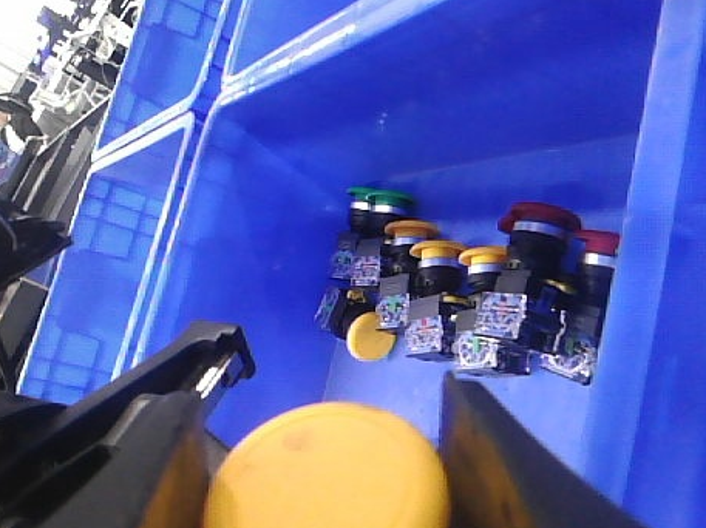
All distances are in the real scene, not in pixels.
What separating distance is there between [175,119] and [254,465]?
1.962ft

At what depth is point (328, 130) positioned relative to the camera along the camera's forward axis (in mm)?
506

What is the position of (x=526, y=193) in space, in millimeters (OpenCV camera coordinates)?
(107, -44, 478)

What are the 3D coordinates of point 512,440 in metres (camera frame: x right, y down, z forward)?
(0.019, 0.021, 0.095)

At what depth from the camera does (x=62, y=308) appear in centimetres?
94.8

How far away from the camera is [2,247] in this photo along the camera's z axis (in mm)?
192

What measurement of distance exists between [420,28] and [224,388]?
199mm

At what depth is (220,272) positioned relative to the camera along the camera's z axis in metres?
0.593

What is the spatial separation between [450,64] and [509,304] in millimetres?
131

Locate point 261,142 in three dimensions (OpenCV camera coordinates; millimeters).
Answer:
(-69, -92, 574)

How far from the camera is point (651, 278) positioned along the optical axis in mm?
211

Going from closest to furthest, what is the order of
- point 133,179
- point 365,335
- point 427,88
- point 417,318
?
1. point 427,88
2. point 417,318
3. point 365,335
4. point 133,179

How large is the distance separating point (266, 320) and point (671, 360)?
1.415 feet

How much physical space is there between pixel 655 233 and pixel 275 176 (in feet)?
1.404

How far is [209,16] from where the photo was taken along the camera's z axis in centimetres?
102.0

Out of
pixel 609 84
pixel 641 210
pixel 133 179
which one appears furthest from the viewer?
pixel 133 179

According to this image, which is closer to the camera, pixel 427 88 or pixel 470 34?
pixel 470 34

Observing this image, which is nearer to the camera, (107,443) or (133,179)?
(107,443)

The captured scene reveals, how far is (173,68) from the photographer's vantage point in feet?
3.299

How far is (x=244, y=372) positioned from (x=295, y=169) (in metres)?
0.371

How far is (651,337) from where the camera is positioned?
205 millimetres

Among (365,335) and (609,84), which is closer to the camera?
(609,84)

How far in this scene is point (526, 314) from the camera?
403 millimetres
